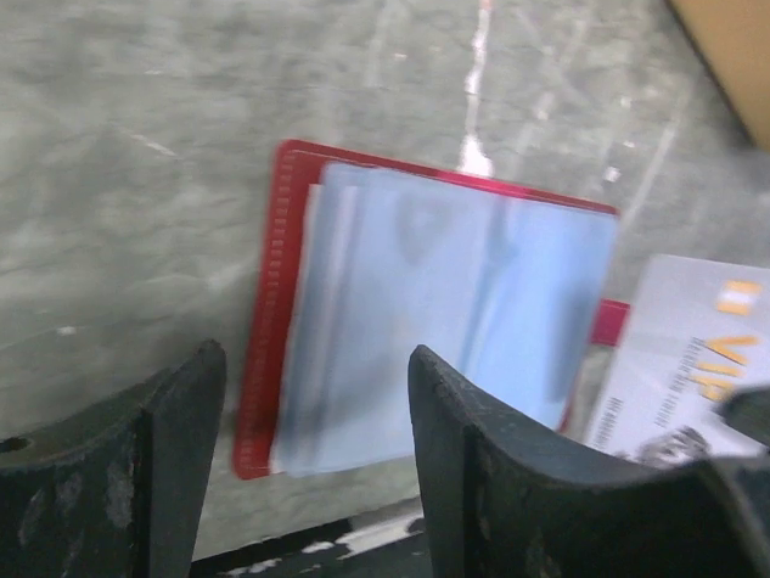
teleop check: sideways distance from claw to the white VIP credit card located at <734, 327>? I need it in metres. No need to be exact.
Roughly 0.13 metres right.
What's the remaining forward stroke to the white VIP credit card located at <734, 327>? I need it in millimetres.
The white VIP credit card located at <734, 327>: 14 millimetres.
